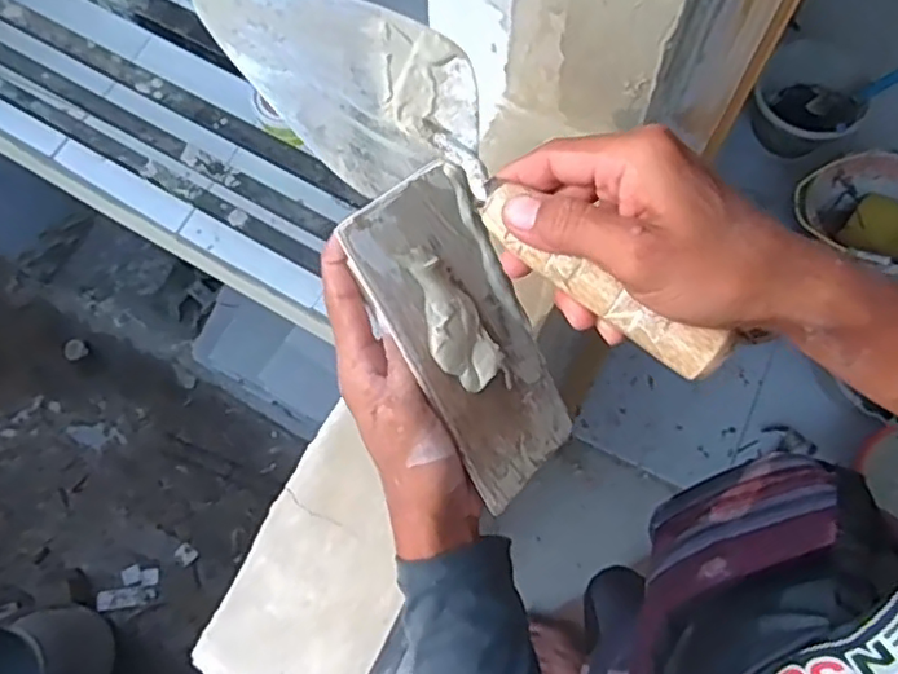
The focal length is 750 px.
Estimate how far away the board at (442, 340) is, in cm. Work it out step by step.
Endpoints: (392, 188), (522, 487)
Actual size ≈ 17.3 cm
Apparent size = sqrt((522 - 392)^2 + (487 - 188)^2) = 326 px
Depth = focal length * actual size / apparent size = 750 * 17.3 / 326 = 39.8 cm
